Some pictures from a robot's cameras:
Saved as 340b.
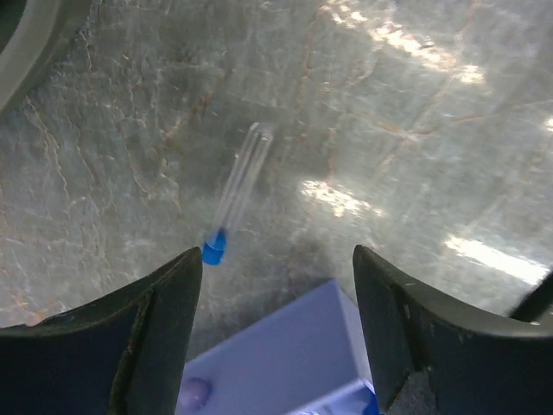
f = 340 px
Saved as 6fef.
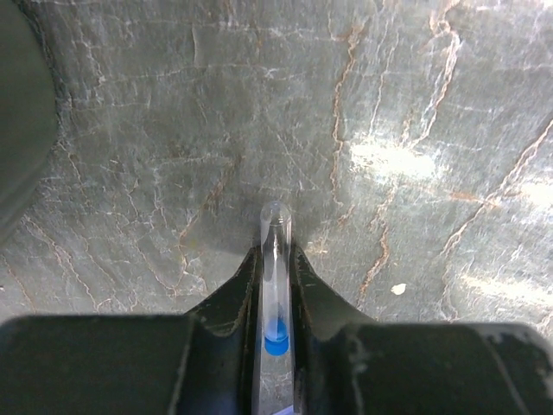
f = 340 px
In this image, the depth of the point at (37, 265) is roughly 7 inches.
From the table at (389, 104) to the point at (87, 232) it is 5 inches.
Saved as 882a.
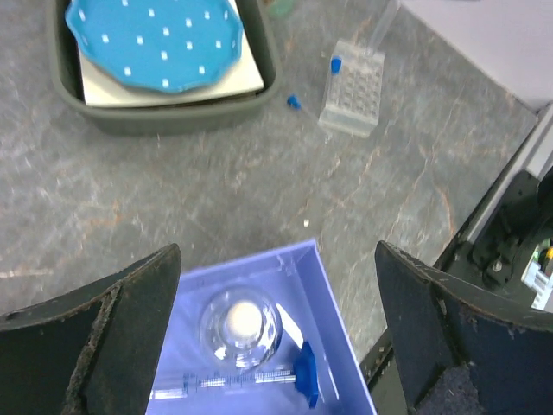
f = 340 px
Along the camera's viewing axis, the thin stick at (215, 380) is 13 inches out.
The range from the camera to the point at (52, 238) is 14 inches.
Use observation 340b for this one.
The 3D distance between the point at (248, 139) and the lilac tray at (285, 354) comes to 5 inches.
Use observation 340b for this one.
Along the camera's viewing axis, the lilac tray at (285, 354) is 8 inches out.
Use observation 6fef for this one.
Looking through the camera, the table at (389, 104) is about 4 inches away.
